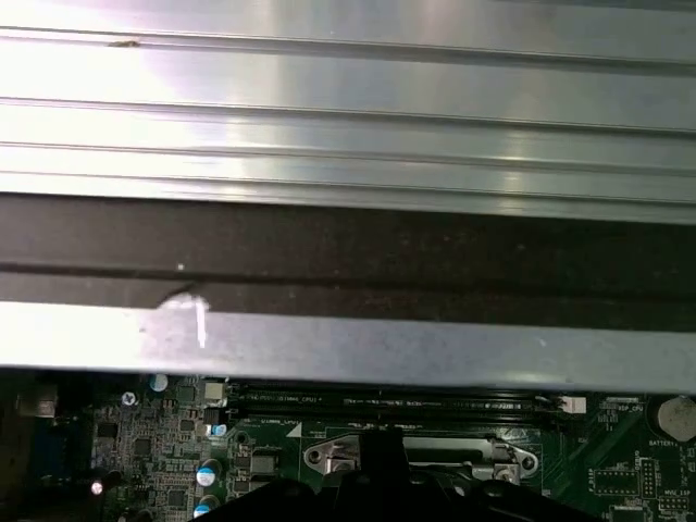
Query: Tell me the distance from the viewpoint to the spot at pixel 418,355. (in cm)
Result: 5
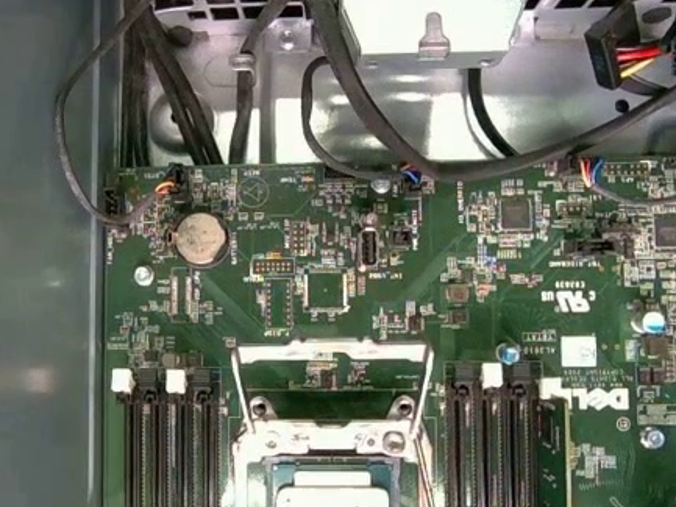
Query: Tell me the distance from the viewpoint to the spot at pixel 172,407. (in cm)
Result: 23
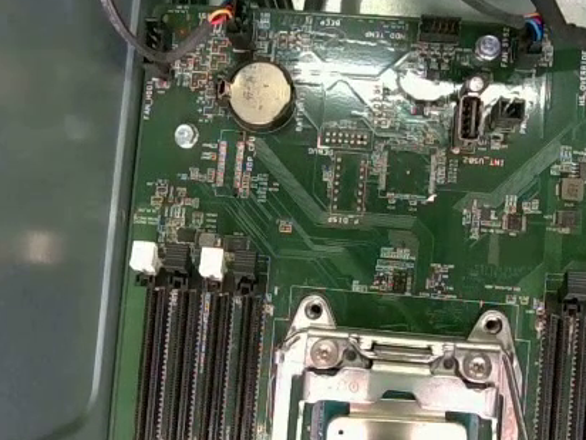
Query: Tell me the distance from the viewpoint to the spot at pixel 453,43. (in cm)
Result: 18
